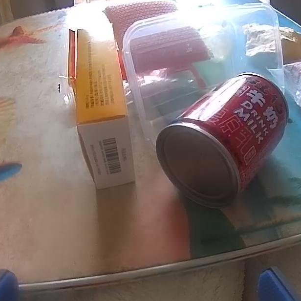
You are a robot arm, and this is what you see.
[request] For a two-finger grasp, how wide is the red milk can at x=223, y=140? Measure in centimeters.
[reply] 5.9
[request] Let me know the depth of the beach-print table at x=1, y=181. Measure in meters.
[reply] 0.236
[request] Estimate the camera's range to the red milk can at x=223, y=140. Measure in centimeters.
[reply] 16.2
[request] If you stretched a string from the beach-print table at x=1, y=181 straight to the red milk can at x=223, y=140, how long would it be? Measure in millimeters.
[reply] 181
